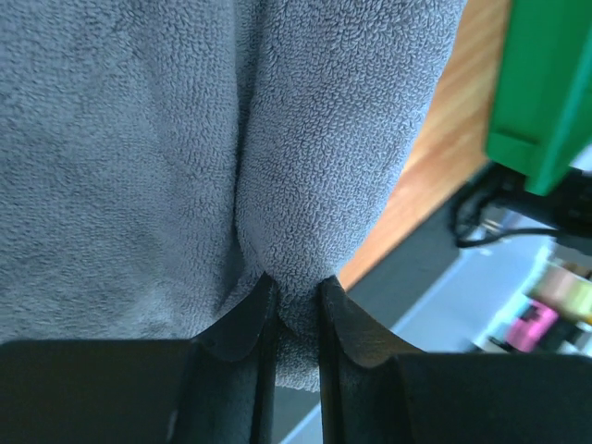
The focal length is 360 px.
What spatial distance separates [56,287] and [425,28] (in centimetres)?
13.8

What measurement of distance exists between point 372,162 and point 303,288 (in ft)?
0.153

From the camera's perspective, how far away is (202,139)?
118mm

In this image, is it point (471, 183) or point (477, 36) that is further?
point (471, 183)

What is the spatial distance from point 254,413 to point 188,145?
0.281ft

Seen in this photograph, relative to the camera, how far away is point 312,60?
10.5 cm

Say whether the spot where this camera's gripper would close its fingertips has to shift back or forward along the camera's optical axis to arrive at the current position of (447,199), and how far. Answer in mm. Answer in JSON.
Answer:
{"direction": "forward", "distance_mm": 186}

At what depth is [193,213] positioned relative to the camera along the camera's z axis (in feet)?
0.426

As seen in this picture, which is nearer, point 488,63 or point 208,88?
point 208,88

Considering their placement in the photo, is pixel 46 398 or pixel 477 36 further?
pixel 477 36

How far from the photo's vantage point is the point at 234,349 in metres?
0.069

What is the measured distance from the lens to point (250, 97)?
0.404ft

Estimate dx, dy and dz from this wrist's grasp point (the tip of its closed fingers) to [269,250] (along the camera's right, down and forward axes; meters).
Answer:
(-0.010, -0.012, -0.028)

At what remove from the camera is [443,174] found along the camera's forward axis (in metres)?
0.308

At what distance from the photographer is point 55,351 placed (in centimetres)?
3.3

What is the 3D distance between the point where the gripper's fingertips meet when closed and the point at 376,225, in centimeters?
14.2

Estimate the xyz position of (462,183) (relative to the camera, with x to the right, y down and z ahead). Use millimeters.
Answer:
(153, -39, 342)

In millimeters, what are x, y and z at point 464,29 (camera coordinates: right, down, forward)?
(107, -128, 234)

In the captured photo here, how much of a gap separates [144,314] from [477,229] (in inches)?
14.41

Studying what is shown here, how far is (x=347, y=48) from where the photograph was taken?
0.101m

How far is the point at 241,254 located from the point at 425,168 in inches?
7.65

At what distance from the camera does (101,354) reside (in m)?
0.033

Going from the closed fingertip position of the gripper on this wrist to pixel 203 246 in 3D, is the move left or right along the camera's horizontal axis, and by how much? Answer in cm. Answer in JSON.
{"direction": "left", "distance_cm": 3.6}

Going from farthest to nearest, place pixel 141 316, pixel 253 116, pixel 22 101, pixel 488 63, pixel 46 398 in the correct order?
pixel 488 63 > pixel 141 316 > pixel 253 116 > pixel 22 101 > pixel 46 398

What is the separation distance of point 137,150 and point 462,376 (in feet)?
0.370

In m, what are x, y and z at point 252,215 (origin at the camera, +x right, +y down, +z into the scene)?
(-0.017, -0.003, 0.124)

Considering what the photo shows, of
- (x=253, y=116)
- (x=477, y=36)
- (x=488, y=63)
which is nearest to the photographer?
(x=253, y=116)
